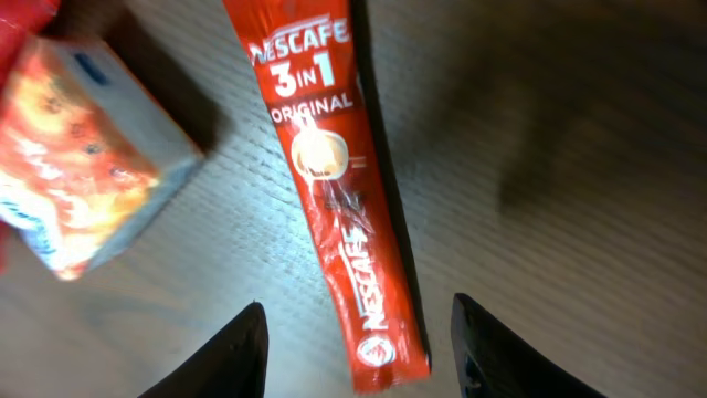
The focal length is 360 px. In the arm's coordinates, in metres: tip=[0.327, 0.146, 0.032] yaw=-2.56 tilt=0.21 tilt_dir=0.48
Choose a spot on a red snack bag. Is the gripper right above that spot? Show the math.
Red snack bag: at (295, 34)
Where the gripper would land: (367, 271)
Gap right in the image: about -0.020 m
Gap up in the image: about 0.072 m
Image right, in the arm's axes = (cos(yaw), sin(yaw)) = (cos(-2.56), sin(-2.56)) = (-0.836, -0.549)
Image up, in the arm's axes = (-sin(yaw), cos(yaw)) = (0.549, -0.836)
Move = gap right * image right + gap up * image up = -0.020 * (-0.836, -0.549) + 0.072 * (0.549, -0.836) = (0.056, -0.049) m
Goal = tip + move = (0.327, 0.146) + (0.056, -0.049) = (0.383, 0.097) m
Distance to move = sqrt(0.056^2 + (-0.049)^2) = 0.074 m
Lined up (within 0.02 m)? 0.074 >= 0.02, so no
